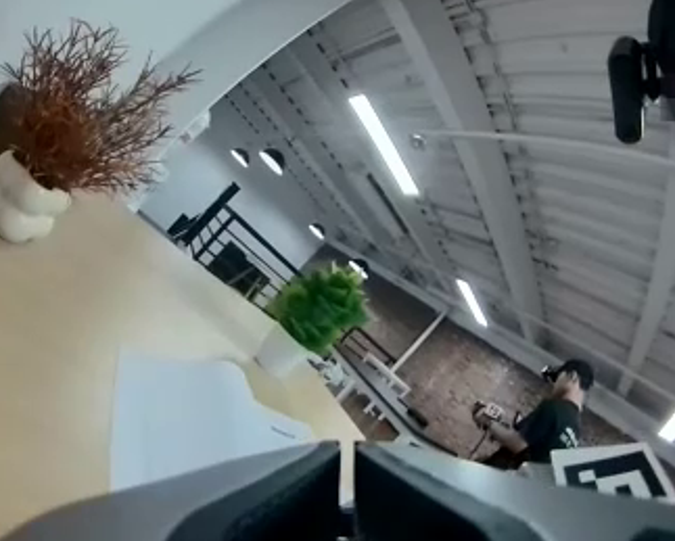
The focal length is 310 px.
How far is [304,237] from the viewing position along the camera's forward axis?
212.29 inches

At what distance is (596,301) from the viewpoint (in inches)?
112.21

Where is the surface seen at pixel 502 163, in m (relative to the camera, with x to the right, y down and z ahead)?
(1.473, -0.979, 2.568)

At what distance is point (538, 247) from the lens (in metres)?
3.094

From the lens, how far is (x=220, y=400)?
34.0 centimetres

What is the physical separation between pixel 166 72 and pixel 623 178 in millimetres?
2819

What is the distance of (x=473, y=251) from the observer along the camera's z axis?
167.32 inches

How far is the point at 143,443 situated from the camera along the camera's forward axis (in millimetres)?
233

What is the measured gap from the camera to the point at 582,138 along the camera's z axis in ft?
5.932

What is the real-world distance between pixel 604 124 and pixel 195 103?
2.397 metres

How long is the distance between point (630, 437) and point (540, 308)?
216.7 cm

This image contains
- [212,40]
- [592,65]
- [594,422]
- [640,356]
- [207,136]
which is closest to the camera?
[212,40]

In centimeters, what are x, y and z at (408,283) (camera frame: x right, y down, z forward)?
(115.1, 20.0, 502.2)

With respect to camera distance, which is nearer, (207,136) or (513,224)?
(513,224)

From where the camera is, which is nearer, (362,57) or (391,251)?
(362,57)

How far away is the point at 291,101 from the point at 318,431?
5.315 metres

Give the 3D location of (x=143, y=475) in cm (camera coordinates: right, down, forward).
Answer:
(-15.9, 16.2, 20.4)

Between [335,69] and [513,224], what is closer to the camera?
[513,224]

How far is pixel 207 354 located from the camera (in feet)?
1.666

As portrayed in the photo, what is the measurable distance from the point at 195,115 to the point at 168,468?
4.705 feet

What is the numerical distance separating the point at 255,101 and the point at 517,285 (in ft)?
15.538

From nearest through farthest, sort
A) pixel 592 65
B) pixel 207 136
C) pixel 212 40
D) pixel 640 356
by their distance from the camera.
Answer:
pixel 212 40 < pixel 592 65 < pixel 640 356 < pixel 207 136

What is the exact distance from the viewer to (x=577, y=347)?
3419 mm
